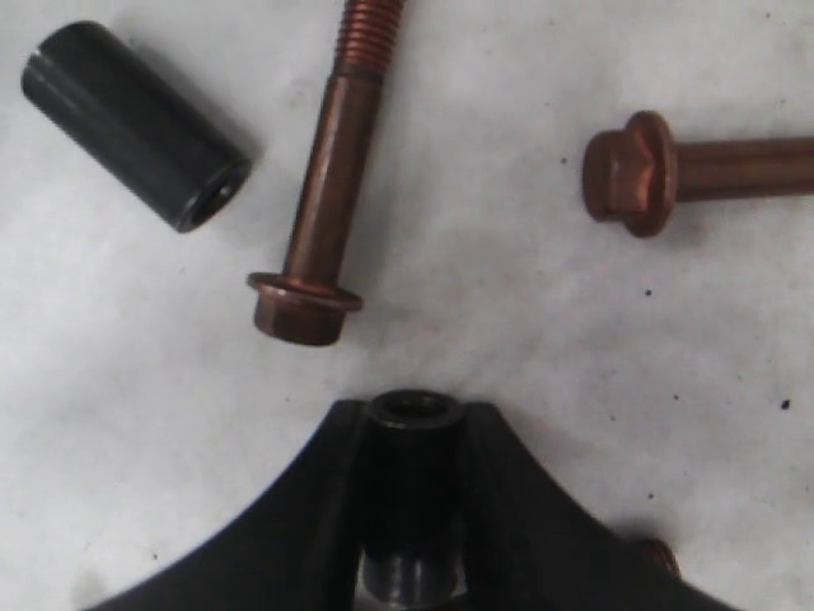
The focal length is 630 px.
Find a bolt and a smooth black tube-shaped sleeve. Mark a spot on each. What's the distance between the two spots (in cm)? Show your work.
Bolt: pixel (303, 308), depth: about 10.4 cm
Smooth black tube-shaped sleeve: pixel (83, 77), depth: about 10.0 cm
Offset across the image: about 5.0 cm
Depth offset = 10.4 - 10.0 = 0.4 cm
Total distance = sqrt(offset across the image^2 + depth offset^2) = sqrt(5.0^2 + 0.4^2) = 5.0 cm
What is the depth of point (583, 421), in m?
0.121
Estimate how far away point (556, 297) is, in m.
0.117
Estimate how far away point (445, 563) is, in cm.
11.0
